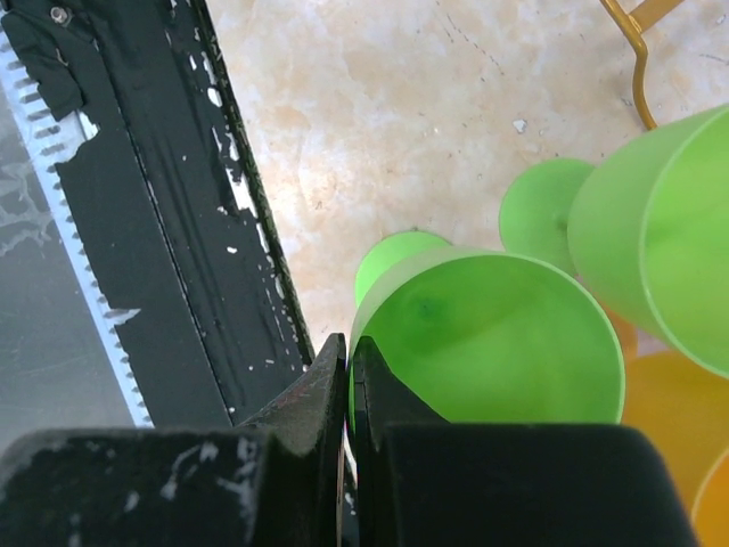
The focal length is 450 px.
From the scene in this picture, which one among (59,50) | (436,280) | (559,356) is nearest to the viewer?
(559,356)

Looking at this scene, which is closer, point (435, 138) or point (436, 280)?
point (436, 280)

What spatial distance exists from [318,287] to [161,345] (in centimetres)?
11.2

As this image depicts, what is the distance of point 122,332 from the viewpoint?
0.294 meters

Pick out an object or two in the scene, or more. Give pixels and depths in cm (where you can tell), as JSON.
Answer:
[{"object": "green wine glass", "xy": [491, 332]}, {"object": "black rail", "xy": [171, 228], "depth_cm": 28.4}]

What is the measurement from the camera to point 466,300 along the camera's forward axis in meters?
0.173

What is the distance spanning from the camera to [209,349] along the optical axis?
0.973ft

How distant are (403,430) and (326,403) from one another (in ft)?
0.172

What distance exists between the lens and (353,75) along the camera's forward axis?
270 millimetres

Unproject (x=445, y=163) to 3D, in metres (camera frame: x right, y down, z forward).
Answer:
(0.051, -0.071, 0.277)

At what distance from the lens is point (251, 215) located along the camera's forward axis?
0.284 metres

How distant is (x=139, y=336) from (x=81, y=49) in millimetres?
180

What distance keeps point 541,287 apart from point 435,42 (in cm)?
18.9

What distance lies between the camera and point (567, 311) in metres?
0.141

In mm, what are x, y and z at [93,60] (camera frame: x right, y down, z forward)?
(-164, -131, 268)

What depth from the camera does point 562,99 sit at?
27.0 cm

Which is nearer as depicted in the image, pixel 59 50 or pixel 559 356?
pixel 559 356

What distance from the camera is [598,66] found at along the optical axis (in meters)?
0.266
